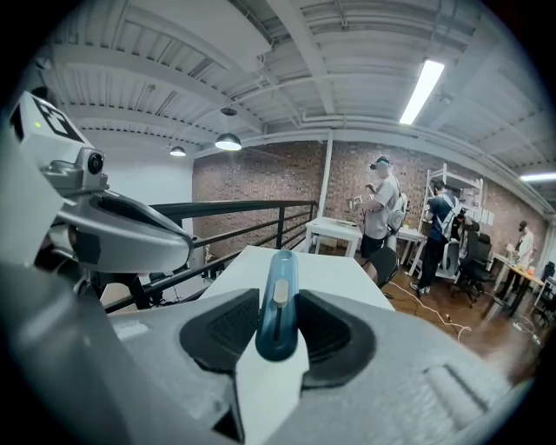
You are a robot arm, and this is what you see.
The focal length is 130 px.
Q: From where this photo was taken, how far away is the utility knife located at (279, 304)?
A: 0.09 meters
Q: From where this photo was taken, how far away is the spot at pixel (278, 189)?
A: 3.13 meters
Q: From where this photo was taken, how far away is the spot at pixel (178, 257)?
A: 0.08 meters
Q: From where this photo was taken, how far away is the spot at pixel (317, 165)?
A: 2.62 meters
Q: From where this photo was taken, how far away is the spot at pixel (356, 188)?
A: 2.36 meters
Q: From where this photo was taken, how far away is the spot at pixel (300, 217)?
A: 2.99 meters
